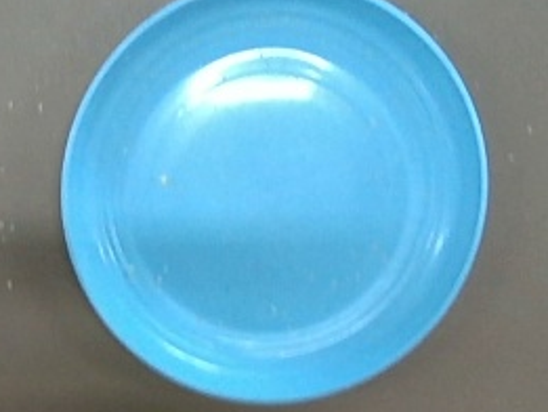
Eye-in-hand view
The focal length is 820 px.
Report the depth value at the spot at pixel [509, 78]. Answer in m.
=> 0.425
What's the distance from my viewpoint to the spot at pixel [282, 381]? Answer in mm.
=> 401
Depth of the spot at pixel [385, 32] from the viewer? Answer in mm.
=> 389
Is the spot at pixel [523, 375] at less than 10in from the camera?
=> no
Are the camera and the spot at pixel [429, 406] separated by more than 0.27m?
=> yes
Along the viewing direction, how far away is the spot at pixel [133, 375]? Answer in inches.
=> 16.1
